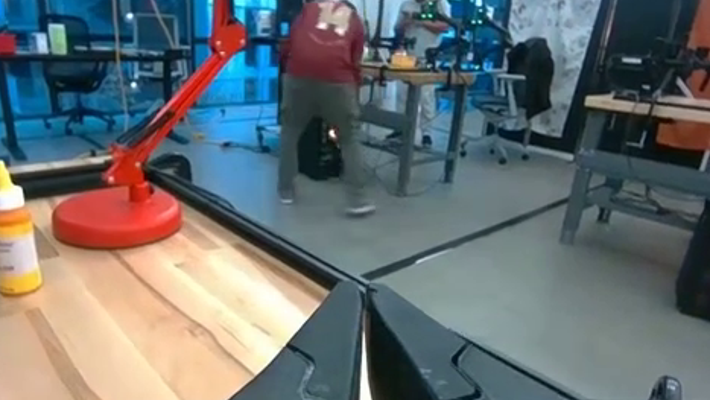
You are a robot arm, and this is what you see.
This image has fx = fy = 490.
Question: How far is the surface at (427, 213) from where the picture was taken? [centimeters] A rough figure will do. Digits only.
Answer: 286

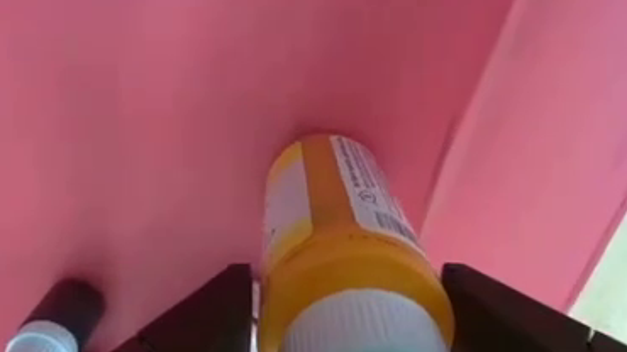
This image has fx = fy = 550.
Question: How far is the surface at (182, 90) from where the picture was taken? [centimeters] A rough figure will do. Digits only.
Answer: 16

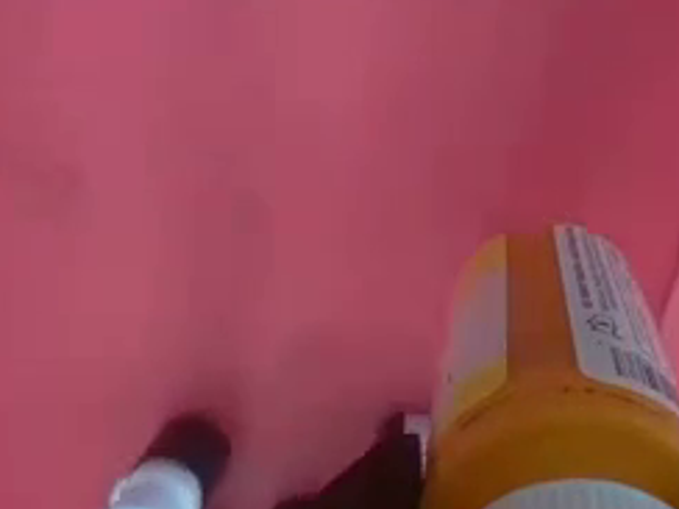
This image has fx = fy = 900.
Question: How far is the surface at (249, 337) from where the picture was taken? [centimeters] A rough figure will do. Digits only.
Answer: 22

